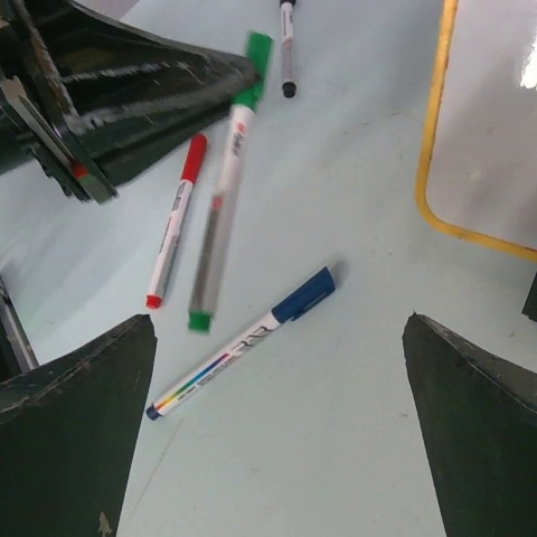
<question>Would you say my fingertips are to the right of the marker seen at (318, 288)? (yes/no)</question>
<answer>no</answer>
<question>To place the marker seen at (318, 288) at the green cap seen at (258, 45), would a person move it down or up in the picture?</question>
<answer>up</answer>
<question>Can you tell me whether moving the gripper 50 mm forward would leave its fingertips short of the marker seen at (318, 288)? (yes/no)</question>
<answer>yes</answer>
